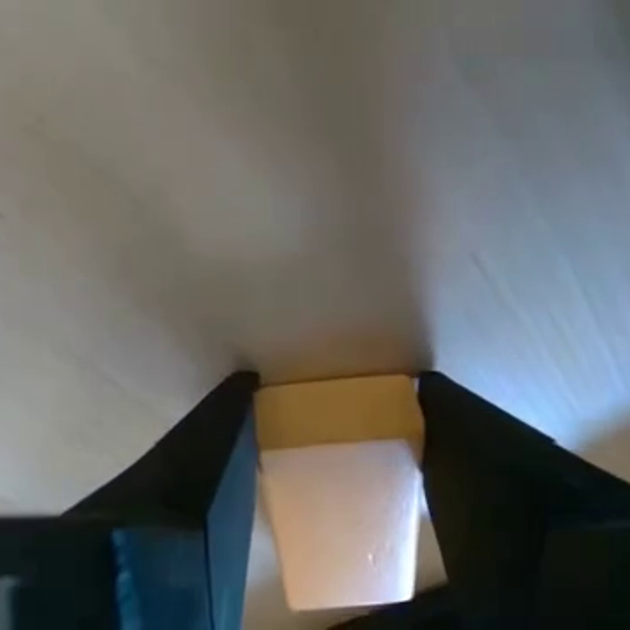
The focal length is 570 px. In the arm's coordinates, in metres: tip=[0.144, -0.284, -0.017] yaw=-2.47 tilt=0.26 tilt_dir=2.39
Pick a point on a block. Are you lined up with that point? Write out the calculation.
Block: at (336, 499)
Spot straight below the gripper: (320, 409)
Gap right in the image ≈ 0.002 m
Gap up in the image ≈ -0.008 m
Image right, in the arm's axes = (cos(yaw), sin(yaw)) = (cos(-2.47), sin(-2.47)) = (-0.783, -0.622)
Image up, in the arm's axes = (-sin(yaw), cos(yaw)) = (0.622, -0.783)
Move = gap right · image right + gap up · image up = 0.002 · (-0.783, -0.622) + (-0.008) · (0.622, -0.783) = (-0.007, 0.005) m
Target = tip + move = (0.144, -0.284) + (-0.007, 0.005) = (0.137, -0.279) m
Length of the move = √((-0.007)² + 0.005²) = 0.009 m
Lined up (within 0.02 m)? 0.009 < 0.02, so yes
